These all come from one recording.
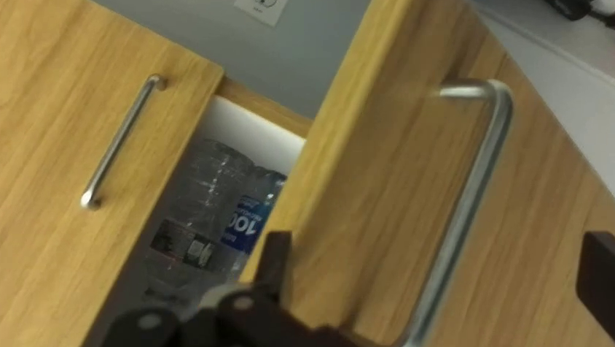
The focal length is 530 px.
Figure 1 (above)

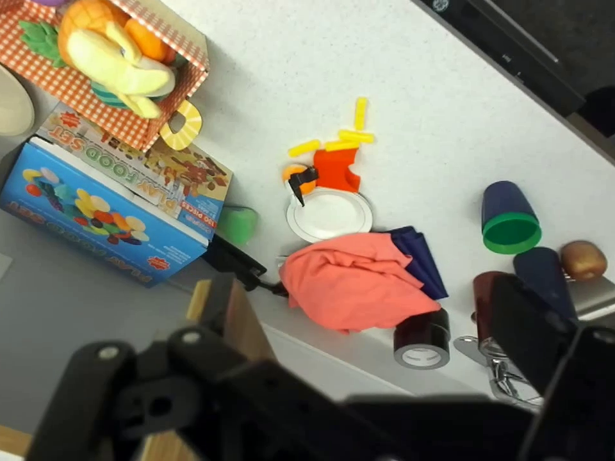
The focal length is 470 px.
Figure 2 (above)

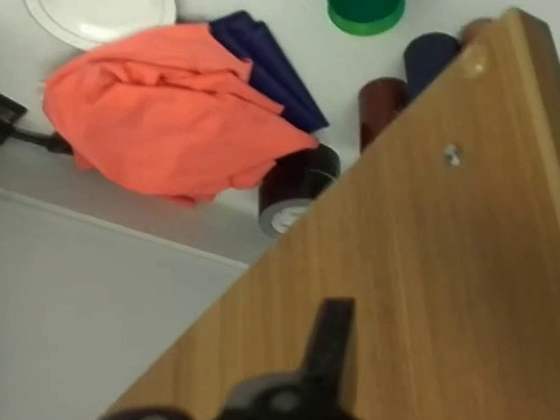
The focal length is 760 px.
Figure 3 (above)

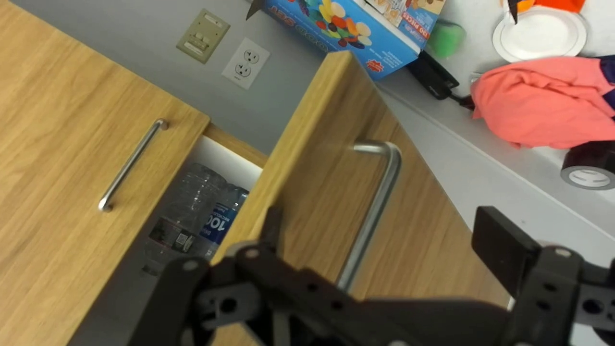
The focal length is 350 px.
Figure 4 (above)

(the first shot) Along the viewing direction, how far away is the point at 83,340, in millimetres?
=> The camera is 370 mm from the point at 83,340.
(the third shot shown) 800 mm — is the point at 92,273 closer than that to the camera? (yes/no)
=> no
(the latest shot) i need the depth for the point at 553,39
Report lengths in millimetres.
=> It's 653 mm away.
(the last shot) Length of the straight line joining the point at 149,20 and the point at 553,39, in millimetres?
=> It's about 816 mm.
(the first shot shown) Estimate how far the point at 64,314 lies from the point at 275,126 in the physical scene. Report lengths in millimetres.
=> Somewhere around 204 mm.
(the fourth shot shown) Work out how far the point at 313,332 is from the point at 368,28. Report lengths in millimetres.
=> Estimated: 604 mm.
